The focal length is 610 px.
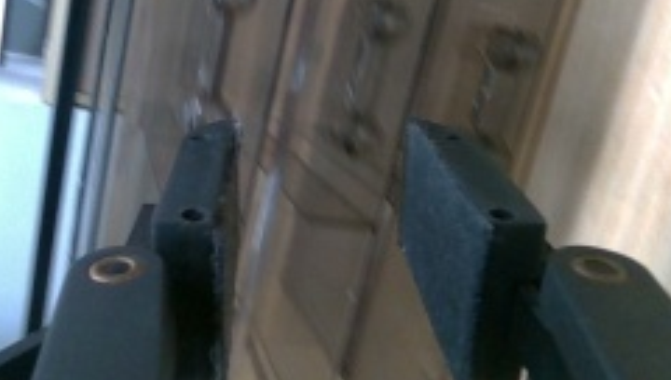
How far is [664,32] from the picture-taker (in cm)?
13.4

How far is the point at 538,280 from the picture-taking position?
0.078m

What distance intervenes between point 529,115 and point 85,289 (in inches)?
4.85

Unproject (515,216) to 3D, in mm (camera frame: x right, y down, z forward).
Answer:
(21, 3, 77)

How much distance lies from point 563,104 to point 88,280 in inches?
5.01

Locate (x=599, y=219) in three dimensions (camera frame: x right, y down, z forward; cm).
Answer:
(5.9, 0.6, 14.6)

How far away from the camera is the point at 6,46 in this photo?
60.15 inches

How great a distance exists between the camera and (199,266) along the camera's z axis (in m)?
0.075

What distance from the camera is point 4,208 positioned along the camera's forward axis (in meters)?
1.361

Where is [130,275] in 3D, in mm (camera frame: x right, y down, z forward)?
(-24, 10, 69)

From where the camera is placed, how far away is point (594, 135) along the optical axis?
0.148m

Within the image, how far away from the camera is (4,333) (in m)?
1.419

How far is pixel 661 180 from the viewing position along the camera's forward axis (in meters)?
0.134

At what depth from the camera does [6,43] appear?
1525 mm
